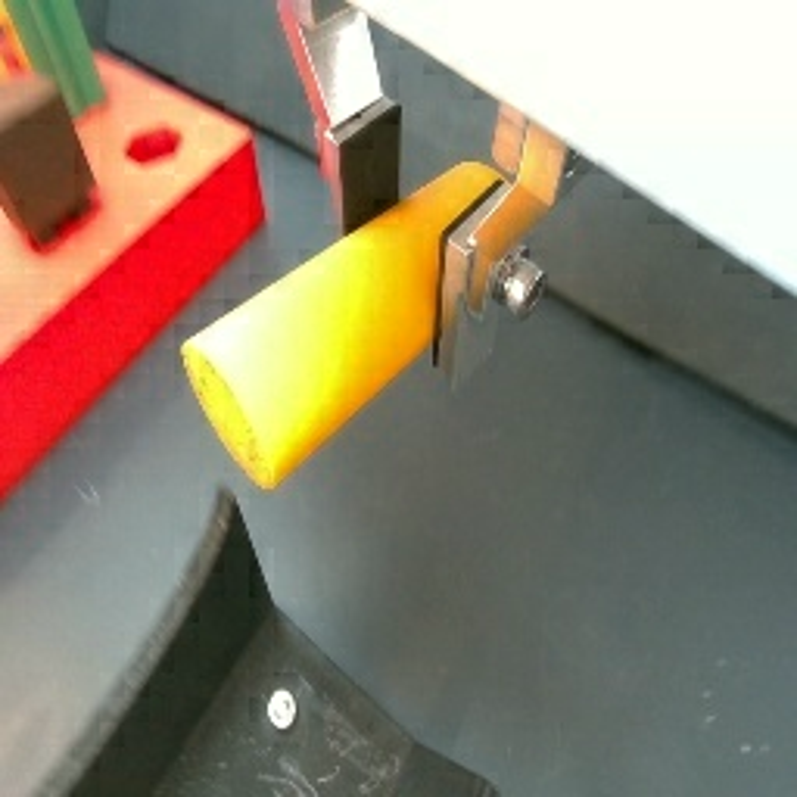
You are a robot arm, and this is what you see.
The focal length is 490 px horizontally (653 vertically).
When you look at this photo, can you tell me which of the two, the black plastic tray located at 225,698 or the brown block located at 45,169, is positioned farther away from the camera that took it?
brown block
